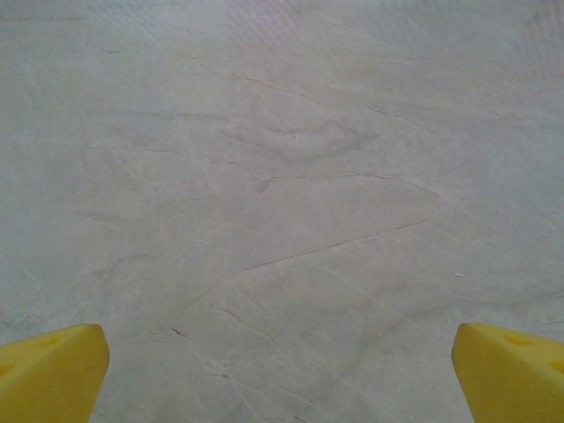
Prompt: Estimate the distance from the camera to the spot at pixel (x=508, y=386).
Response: 73 mm

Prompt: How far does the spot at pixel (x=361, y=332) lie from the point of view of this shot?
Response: 148 mm

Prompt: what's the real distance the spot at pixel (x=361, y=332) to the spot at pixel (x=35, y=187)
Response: 183 mm

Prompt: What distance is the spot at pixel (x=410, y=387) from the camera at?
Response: 136 mm

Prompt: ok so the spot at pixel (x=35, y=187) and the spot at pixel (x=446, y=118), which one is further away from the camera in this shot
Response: the spot at pixel (x=446, y=118)

